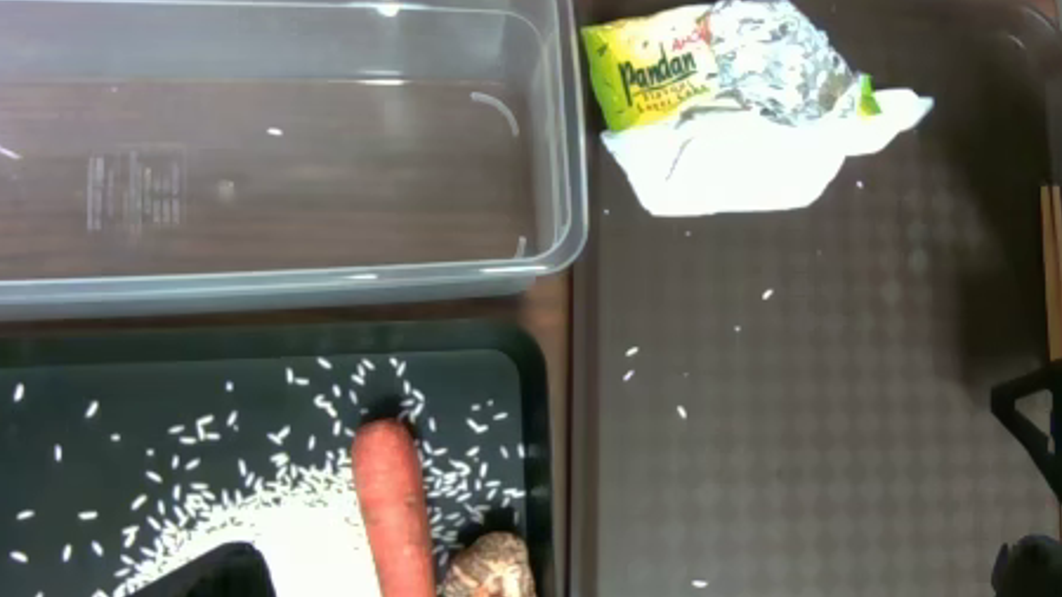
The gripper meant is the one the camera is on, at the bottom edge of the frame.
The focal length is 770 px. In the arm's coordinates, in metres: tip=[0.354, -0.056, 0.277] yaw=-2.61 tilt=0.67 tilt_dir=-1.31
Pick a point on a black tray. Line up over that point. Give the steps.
Black tray: pixel (796, 513)
Where the gripper would land: (510, 488)
Error right in the image ≈ 0.143 m
Error up in the image ≈ -0.012 m
Image right, in the arm's axes = (cos(yaw), sin(yaw)) = (cos(-2.61), sin(-2.61)) = (-0.862, -0.507)
Image up, in the arm's axes = (-sin(yaw), cos(yaw)) = (0.507, -0.862)
Move = error right × image right + error up × image up = 0.143 × (-0.862, -0.507) + (-0.012) × (0.507, -0.862) = (-0.129, -0.062) m
Target = tip + move = (0.354, -0.056) + (-0.129, -0.062) = (0.225, -0.118) m
Distance to move = √((-0.129)² + (-0.062)²) = 0.143 m
Lined up already (within 0.02 m)? 0.143 ≥ 0.02, so no
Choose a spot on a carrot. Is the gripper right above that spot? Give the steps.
Carrot: pixel (385, 461)
Where the gripper would land: (510, 488)
Error right in the image ≈ -0.056 m
Error up in the image ≈ 0.012 m
Image right, in the arm's axes = (cos(yaw), sin(yaw)) = (cos(-2.61), sin(-2.61)) = (-0.862, -0.507)
Image up, in the arm's axes = (-sin(yaw), cos(yaw)) = (0.507, -0.862)
Move = error right × image right + error up × image up = -0.056 × (-0.862, -0.507) + 0.012 × (0.507, -0.862) = (0.054, 0.018) m
Target = tip + move = (0.354, -0.056) + (0.054, 0.018) = (0.408, -0.038) m
Distance to move = √(0.054² + 0.018²) = 0.057 m
Lined up (within 0.02 m)? 0.057 ≥ 0.02, so no
